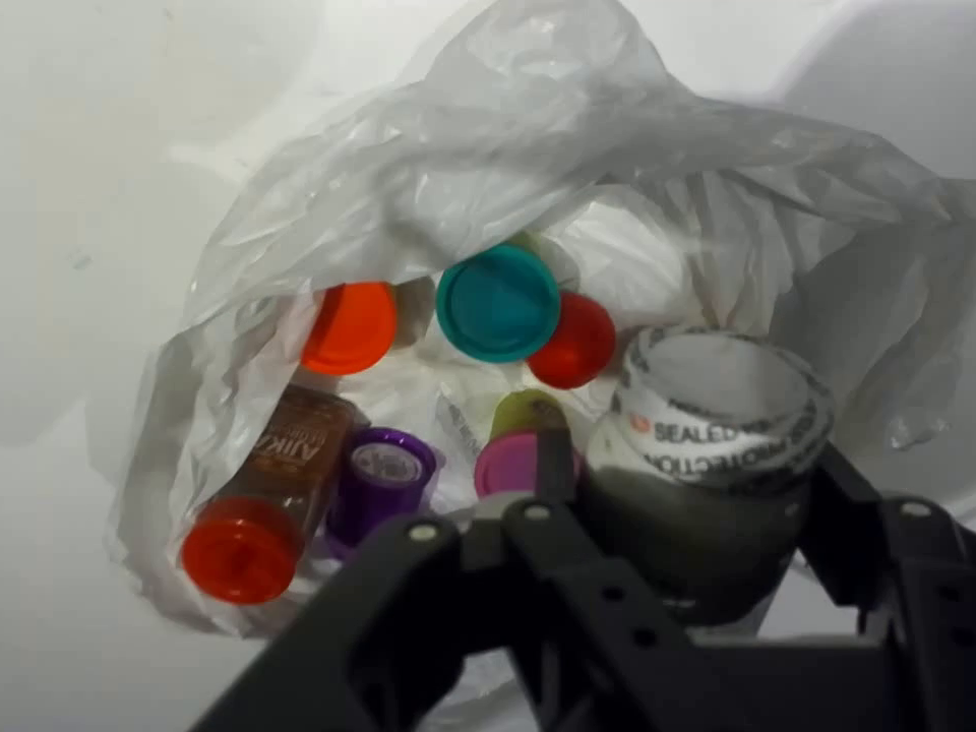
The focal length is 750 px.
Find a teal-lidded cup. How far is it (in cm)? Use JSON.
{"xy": [497, 291], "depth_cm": 30.3}
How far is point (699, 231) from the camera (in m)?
0.337
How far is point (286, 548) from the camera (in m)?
0.293
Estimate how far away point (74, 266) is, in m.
0.349
